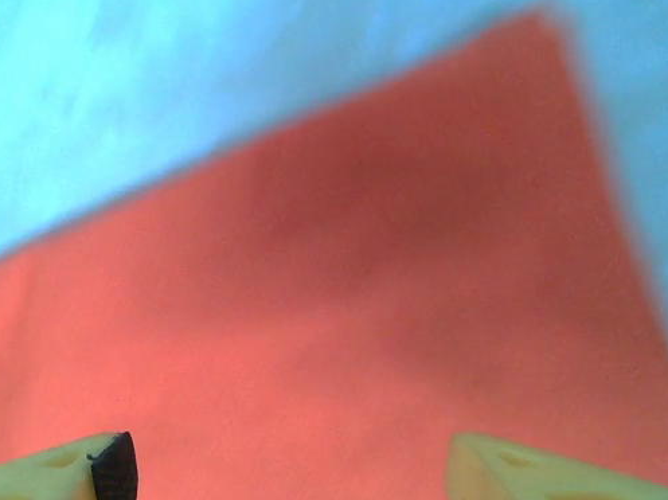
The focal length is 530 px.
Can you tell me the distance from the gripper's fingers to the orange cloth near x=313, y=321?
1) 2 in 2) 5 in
1
